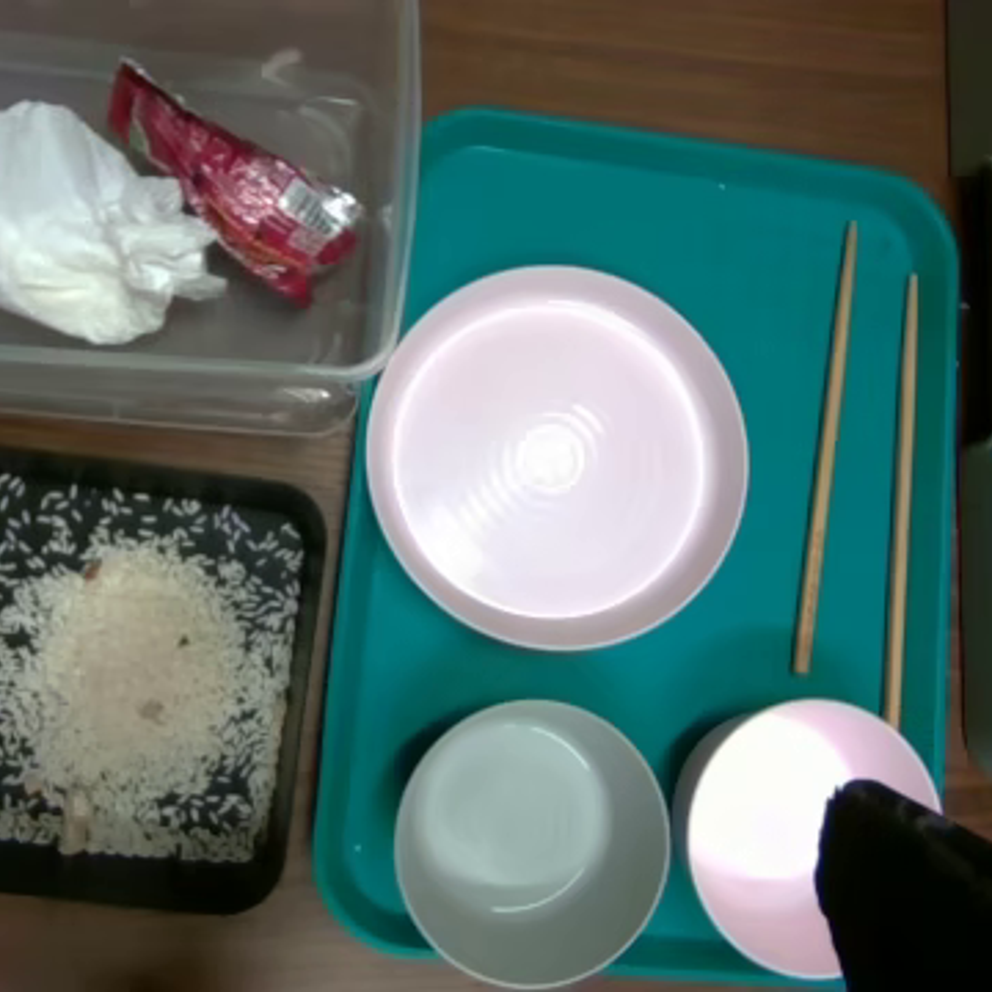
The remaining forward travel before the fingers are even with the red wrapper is 36.6 cm.
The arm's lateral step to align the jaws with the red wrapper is 5.6 cm to the left.
